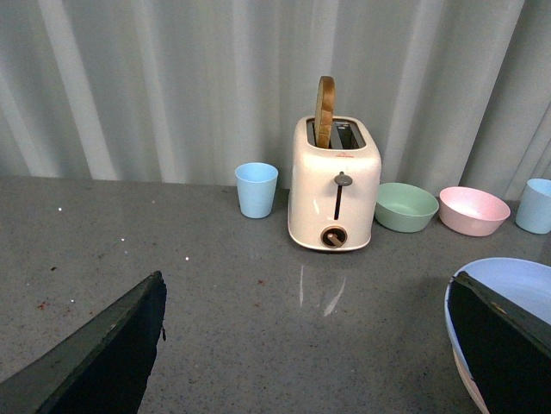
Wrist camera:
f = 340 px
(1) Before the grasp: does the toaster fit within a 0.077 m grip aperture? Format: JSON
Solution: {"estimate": false}
